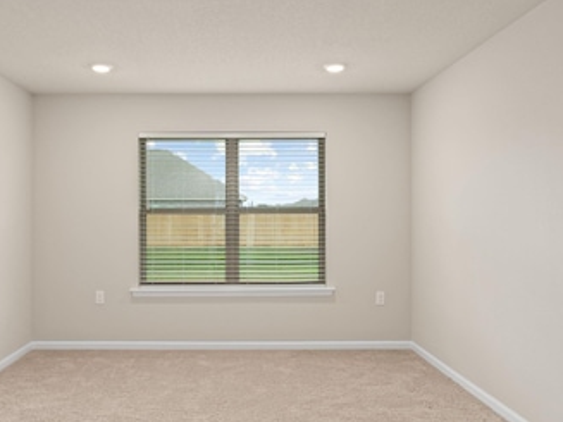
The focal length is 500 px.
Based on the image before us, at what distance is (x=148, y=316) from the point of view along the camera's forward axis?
4.51 m

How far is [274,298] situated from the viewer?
4625mm

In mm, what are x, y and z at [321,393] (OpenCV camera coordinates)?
(254, 1240, 3471)

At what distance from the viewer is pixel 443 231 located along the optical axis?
4077mm

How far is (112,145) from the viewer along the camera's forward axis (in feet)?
14.7

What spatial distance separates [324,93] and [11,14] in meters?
2.73

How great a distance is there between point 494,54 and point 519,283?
1.40 metres

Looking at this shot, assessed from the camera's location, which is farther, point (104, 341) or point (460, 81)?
point (104, 341)

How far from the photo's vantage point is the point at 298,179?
4.75 metres

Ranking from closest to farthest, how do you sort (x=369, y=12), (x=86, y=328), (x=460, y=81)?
(x=369, y=12) → (x=460, y=81) → (x=86, y=328)

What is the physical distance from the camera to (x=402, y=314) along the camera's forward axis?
4754mm

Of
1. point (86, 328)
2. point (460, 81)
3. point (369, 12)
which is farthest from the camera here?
point (86, 328)

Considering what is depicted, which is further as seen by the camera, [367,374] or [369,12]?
[367,374]

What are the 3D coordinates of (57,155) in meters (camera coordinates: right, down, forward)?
(-2.05, -0.50, 4.41)

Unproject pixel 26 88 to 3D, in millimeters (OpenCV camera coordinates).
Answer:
(-2243, -1072, 4225)

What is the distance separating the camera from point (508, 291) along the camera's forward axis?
3.13 meters

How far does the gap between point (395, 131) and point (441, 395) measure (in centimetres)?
230

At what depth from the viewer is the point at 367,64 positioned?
378 centimetres

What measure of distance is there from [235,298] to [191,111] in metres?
1.76

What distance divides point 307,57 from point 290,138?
3.87 ft

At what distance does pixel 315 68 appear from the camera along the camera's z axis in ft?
12.5

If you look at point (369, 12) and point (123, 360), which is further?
point (123, 360)

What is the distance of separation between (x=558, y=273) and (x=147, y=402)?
2495 millimetres
